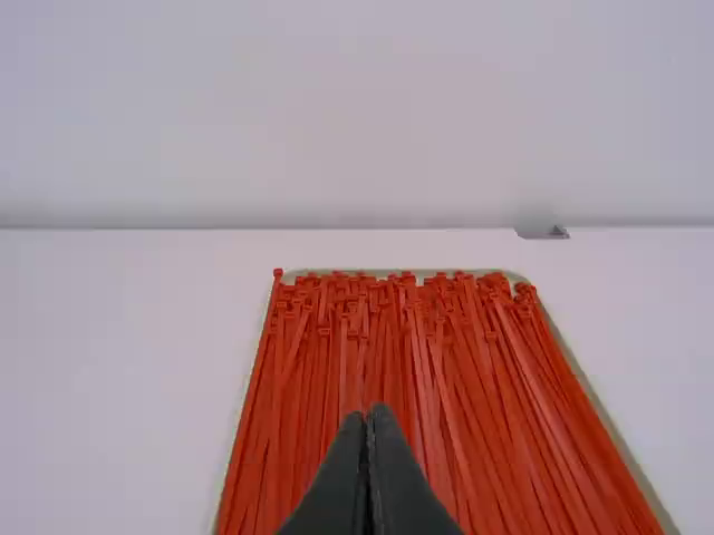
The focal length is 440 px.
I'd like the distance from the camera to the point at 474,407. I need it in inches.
Around 12.5 inches.

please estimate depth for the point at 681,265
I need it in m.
Around 0.503 metres.

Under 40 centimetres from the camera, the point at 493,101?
No.

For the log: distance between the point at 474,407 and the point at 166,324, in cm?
Around 27.9 centimetres.

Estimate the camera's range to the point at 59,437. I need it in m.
Around 0.298 metres.

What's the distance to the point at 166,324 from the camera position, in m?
Around 0.398 metres.

